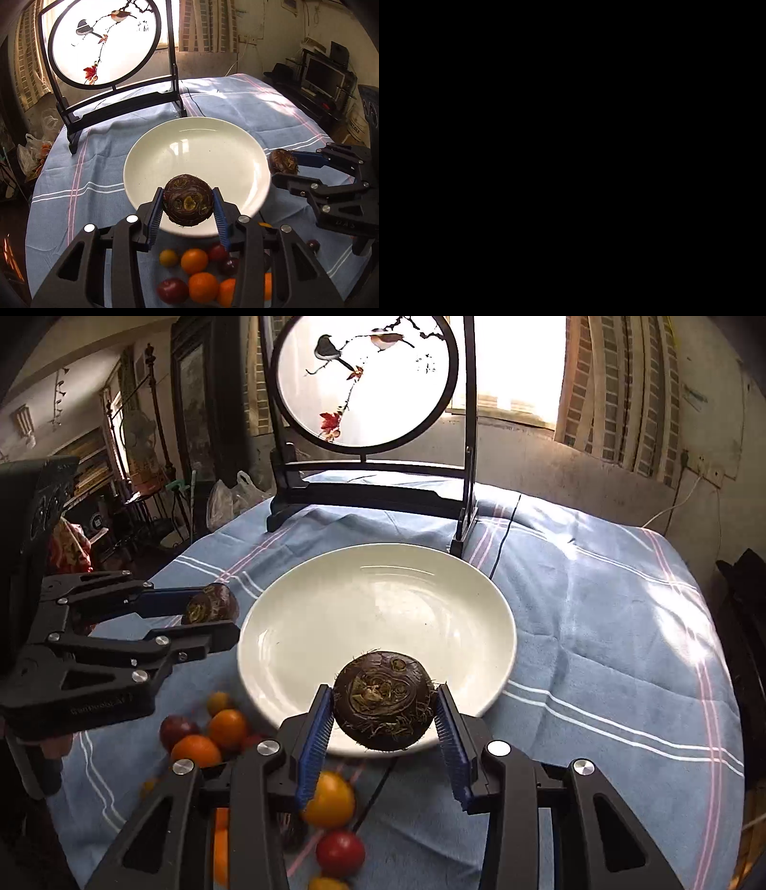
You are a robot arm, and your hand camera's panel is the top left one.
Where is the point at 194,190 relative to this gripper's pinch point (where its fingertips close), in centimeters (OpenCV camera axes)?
(0.5, -0.9, -2.4)

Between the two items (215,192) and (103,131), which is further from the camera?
(103,131)

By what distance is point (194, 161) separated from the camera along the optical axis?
0.907 feet

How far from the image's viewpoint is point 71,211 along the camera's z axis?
7.95 inches

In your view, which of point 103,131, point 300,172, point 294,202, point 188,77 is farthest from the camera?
point 188,77

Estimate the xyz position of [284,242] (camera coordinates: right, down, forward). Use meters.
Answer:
(0.049, 0.044, 0.052)

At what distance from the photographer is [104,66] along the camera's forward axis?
271mm

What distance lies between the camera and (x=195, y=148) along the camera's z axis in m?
0.299

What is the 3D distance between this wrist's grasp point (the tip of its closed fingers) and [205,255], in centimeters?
9.2

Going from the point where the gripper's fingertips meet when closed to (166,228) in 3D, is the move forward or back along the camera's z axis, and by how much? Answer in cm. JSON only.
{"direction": "forward", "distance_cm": 3.6}

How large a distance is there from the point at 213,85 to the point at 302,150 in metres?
0.421

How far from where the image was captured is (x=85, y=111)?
457mm

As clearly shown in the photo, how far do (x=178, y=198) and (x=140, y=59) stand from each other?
362mm

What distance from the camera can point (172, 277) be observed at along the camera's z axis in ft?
0.469

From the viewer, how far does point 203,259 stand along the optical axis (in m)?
0.144

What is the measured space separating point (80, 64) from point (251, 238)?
0.434 metres

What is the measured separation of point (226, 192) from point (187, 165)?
0.088 m

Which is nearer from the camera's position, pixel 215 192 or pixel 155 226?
pixel 155 226

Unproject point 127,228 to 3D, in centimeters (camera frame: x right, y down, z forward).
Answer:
(-3.2, 3.9, 6.7)

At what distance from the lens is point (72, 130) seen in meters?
0.331

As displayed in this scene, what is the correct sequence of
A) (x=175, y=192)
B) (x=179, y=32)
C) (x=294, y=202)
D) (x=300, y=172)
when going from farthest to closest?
(x=179, y=32)
(x=300, y=172)
(x=294, y=202)
(x=175, y=192)

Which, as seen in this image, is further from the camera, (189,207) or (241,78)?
(241,78)

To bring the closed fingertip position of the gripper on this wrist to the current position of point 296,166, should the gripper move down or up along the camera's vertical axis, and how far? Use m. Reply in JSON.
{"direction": "up", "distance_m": 0.023}

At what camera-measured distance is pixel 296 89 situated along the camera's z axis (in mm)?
807

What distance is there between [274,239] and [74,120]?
513 mm

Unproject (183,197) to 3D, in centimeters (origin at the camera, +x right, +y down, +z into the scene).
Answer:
(-0.3, 3.0, 10.3)

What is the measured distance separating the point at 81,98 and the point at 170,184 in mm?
1192
